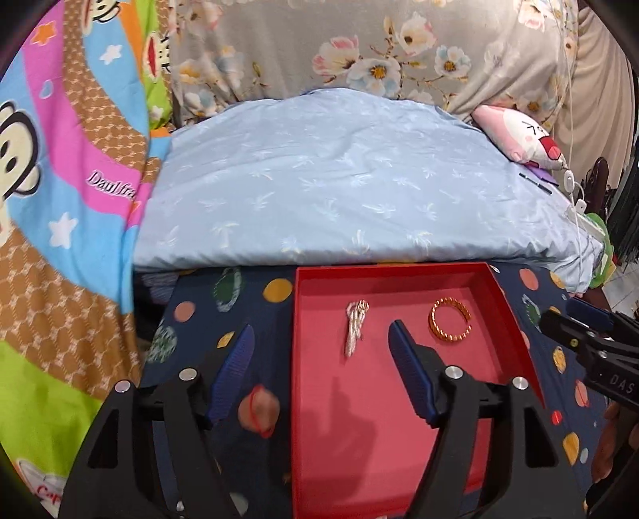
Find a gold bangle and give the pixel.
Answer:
(450, 325)

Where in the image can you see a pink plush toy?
(523,139)

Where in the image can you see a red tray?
(399, 386)

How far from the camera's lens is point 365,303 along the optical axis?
0.268 m

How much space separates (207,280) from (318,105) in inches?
29.94

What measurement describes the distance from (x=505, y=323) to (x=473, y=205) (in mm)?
253

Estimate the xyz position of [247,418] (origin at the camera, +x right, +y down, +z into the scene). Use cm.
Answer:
(-6.9, 15.1, 18.9)

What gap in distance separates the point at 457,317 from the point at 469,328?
22 millimetres

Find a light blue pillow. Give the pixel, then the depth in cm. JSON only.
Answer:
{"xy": [352, 191], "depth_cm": 38.4}

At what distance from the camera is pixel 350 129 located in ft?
2.033

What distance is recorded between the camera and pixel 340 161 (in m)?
0.463

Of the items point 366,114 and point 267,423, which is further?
point 366,114

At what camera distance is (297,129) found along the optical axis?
614mm

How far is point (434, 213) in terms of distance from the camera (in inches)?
14.00

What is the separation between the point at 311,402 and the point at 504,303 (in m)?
0.237

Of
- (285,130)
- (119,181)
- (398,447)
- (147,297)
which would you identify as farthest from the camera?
(285,130)

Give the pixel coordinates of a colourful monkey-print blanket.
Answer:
(60, 199)

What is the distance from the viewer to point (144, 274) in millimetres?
300

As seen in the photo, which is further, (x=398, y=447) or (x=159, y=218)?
(x=159, y=218)

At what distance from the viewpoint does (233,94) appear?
784 mm

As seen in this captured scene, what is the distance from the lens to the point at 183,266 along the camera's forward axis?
0.294 meters

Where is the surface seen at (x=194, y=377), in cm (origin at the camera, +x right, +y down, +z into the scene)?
(-4.3, 4.0, 6.9)

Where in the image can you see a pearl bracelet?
(355, 327)
